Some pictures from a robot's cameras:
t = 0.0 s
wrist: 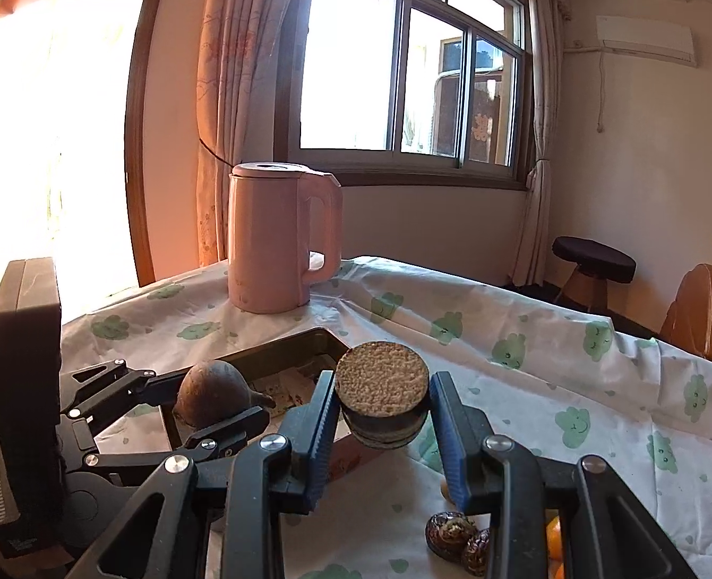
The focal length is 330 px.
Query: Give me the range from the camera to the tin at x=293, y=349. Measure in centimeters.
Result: 35.4
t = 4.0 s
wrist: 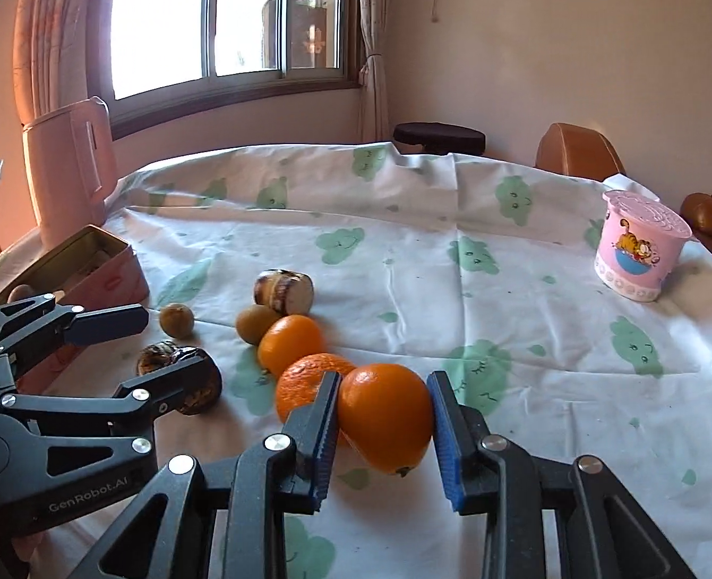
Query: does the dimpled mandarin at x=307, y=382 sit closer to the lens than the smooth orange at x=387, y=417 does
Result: nope
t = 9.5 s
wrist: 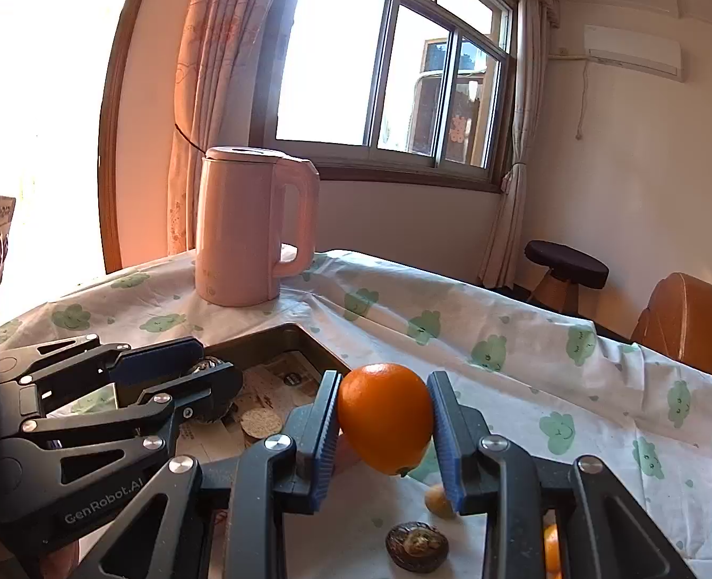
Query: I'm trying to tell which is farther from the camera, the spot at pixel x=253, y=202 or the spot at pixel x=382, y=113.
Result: spot at pixel x=382, y=113
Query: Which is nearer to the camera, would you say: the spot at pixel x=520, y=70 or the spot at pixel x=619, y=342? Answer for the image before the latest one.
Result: spot at pixel x=619, y=342
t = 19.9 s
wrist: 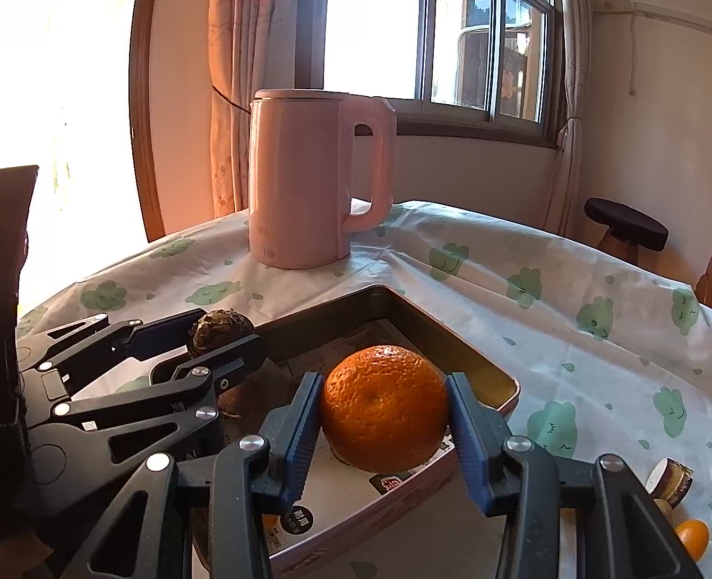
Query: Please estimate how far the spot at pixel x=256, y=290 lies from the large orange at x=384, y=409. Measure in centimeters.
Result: 28.5
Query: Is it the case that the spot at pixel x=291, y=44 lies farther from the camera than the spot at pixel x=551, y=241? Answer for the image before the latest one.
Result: nope
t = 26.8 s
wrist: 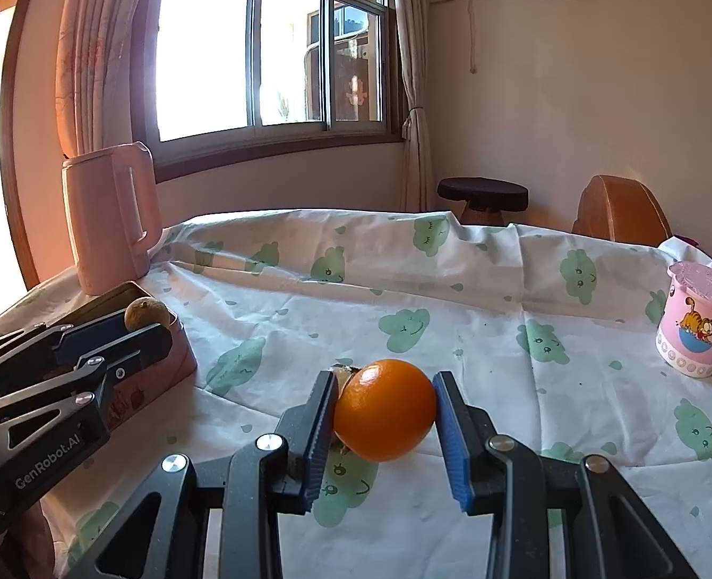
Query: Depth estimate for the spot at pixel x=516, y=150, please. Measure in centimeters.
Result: 197.2
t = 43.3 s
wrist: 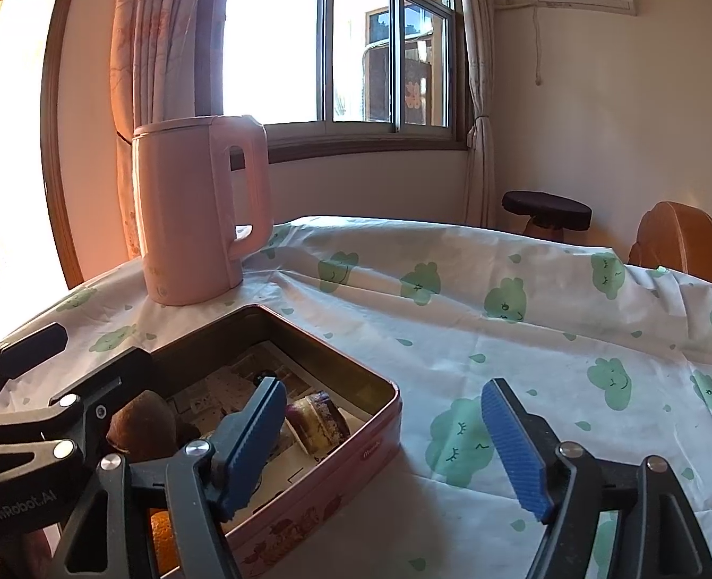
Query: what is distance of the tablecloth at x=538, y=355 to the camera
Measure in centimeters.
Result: 24.2
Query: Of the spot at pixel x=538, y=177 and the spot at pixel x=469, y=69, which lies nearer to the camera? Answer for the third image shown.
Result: spot at pixel x=469, y=69
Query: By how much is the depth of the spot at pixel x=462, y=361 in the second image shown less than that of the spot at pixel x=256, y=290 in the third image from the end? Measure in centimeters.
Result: 16.5
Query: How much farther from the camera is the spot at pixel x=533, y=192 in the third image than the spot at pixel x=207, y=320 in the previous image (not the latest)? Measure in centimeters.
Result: 185.7
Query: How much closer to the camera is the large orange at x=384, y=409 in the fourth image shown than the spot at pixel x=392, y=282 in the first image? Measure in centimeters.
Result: 39.8
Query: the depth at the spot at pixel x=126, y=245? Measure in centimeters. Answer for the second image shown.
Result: 23.6
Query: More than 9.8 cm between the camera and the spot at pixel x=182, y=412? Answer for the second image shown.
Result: yep
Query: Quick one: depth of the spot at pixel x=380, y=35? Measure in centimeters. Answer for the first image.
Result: 120.0
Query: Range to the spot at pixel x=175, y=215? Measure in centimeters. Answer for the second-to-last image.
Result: 112.9
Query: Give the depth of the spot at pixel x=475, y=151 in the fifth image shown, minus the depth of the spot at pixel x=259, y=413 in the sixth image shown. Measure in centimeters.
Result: 206.4
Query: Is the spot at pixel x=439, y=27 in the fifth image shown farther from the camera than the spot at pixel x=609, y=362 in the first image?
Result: yep
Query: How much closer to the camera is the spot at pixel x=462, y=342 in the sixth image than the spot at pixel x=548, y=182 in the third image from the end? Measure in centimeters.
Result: 160.6
